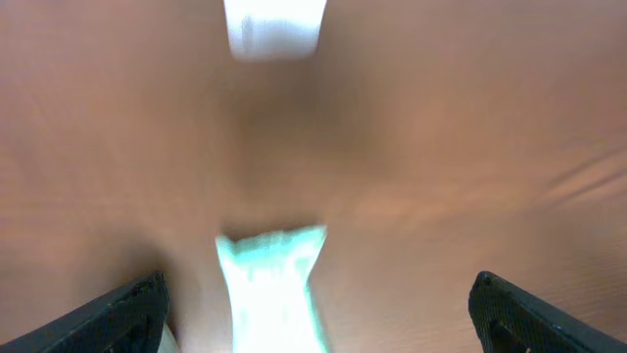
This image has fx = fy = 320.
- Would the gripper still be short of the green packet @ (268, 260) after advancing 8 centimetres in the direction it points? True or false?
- True.
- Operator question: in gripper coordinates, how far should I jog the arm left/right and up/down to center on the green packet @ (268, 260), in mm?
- Left: 42 millimetres / down: 123 millimetres.
